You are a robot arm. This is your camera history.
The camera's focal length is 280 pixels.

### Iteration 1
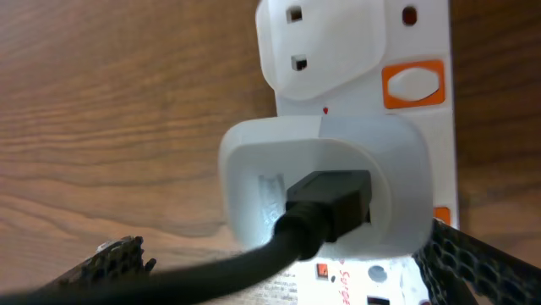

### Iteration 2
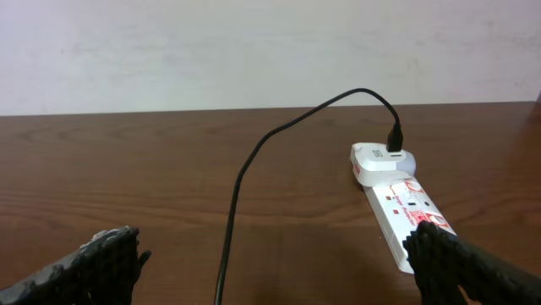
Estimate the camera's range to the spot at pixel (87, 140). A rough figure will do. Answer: 541 mm
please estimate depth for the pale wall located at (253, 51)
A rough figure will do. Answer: 567 mm
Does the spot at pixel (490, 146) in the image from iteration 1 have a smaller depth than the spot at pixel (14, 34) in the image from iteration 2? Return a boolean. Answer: True
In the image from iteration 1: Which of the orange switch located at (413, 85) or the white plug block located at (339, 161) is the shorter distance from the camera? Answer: The white plug block
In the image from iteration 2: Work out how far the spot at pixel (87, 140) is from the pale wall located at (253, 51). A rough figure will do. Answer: 377 mm
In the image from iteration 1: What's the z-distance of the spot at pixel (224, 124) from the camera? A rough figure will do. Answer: 160 mm
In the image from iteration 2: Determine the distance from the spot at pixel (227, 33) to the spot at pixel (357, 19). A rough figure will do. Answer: 256 mm
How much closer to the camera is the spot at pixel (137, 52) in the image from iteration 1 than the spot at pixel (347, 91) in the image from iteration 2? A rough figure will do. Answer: 429 mm
